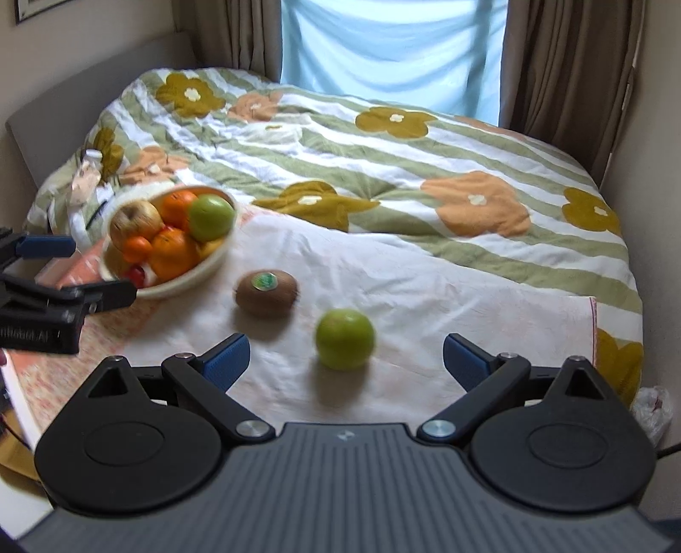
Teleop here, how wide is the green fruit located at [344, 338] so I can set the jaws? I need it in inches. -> Maybe 1.9 in.
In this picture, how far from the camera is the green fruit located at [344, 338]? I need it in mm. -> Around 246 mm.
